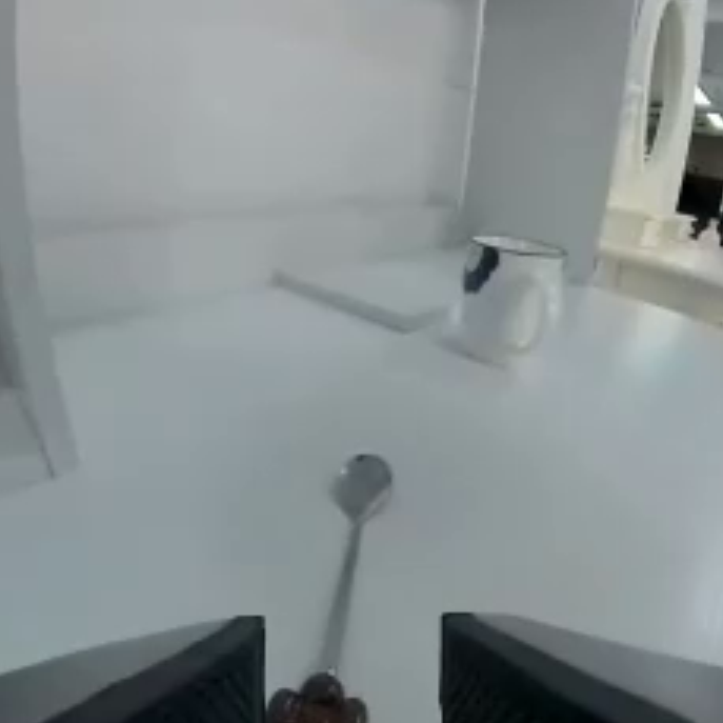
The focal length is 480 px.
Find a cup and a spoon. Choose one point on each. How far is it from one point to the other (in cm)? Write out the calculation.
Cup: pixel (513, 285), depth ~ 32.6 cm
Spoon: pixel (317, 711), depth ~ 12.2 cm
Gap in the image plane ~ 20.9 cm
Depth gap = 32.6 - 12.2 = 20.4 cm
Straight-line distance = sqrt(gap in the image plane**2 + depth gap**2) = sqrt(20.9**2 + 20.4**2) = 29.2 cm
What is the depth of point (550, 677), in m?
0.062
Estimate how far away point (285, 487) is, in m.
0.226
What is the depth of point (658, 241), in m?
1.148
